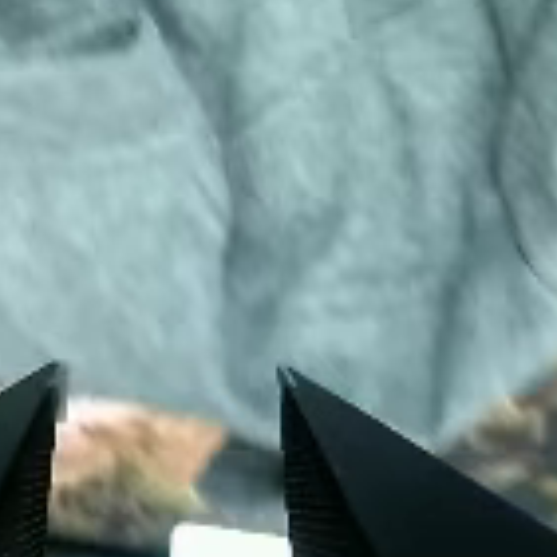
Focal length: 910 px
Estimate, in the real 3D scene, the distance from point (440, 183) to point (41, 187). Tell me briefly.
As the crow flies, point (440, 183) to point (41, 187) is 11.4 centimeters.
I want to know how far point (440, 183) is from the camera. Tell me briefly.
Point (440, 183) appears at a camera distance of 25.4 centimeters.
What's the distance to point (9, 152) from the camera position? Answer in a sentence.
The estimated depth of point (9, 152) from the camera is 26.3 centimeters.
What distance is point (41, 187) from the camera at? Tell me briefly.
Judging by eye, point (41, 187) is 26.4 centimeters from the camera.
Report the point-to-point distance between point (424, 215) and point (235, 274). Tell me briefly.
The distance of point (424, 215) from point (235, 274) is about 5.5 centimeters.
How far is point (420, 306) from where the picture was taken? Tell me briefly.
The photo places point (420, 306) at a depth of 25.9 centimeters.
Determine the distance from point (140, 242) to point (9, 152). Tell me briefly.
Going straight from point (140, 242) to point (9, 152) covers 4.7 centimeters.
